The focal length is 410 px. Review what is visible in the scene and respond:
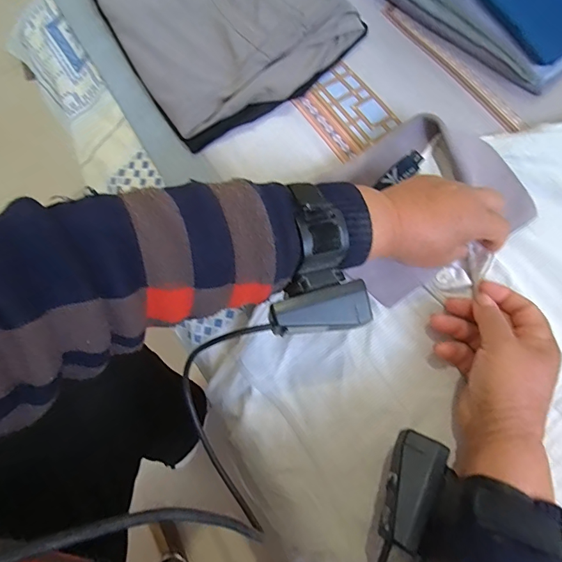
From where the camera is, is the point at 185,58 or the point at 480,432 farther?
the point at 185,58

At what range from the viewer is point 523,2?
0.417 m

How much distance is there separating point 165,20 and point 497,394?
1.595 ft

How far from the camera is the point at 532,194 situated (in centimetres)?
39.1

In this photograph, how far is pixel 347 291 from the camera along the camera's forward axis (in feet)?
0.956

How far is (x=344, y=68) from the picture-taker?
0.445 metres

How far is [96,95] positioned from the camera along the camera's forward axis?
474mm

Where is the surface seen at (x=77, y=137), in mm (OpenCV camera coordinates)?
(-238, -169, 469)

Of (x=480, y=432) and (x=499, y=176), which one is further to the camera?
(x=499, y=176)

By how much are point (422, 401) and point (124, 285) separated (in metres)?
0.258

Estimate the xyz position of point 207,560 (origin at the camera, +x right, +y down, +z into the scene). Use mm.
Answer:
(-117, 441, 692)

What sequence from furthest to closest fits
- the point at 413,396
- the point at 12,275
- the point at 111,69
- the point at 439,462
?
the point at 111,69 → the point at 413,396 → the point at 439,462 → the point at 12,275

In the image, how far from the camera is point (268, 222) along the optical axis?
0.831 ft

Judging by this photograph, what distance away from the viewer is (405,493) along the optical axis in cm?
28.1

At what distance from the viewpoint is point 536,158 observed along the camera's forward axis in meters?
0.394

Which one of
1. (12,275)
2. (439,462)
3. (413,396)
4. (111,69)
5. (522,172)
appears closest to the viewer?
(12,275)

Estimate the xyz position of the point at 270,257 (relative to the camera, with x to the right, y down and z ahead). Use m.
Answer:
(-0.007, -0.015, 0.256)

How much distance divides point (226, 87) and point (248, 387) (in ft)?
0.980

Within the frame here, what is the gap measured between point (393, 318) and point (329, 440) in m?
0.116

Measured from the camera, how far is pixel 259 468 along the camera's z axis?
37.6cm

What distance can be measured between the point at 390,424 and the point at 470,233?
16.4 cm

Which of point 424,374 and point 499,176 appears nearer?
point 424,374

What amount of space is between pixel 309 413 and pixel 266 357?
0.059 m
